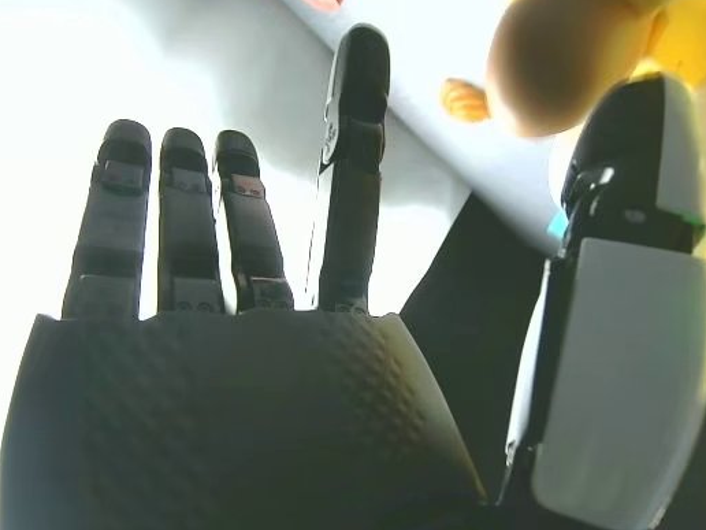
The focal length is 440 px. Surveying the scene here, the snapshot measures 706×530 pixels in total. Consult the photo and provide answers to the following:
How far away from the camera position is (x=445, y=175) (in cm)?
58.3

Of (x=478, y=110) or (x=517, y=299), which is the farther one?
(x=517, y=299)

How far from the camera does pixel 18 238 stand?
298mm

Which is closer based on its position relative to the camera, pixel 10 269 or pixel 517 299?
pixel 10 269

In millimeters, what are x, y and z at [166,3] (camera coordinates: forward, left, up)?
(301, 131, 184)

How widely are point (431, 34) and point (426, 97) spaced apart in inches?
4.35

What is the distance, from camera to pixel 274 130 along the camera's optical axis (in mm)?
385

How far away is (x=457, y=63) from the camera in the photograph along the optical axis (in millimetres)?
275

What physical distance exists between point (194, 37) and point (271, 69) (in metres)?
0.067

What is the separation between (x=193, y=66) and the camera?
32.5cm

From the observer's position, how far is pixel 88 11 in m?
0.275

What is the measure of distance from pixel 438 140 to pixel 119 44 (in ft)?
1.025

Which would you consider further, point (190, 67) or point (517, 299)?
point (517, 299)

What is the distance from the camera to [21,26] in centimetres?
25.8

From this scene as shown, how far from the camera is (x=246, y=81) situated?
1.162 ft

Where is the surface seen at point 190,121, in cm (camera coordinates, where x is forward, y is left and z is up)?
(33.7, 12.6, 11.2)

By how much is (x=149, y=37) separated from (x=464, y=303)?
23.13 inches

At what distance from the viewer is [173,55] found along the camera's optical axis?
31.4 cm

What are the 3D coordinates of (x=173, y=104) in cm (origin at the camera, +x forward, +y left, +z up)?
(32.5, 13.6, 12.1)

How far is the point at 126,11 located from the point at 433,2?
20.7cm
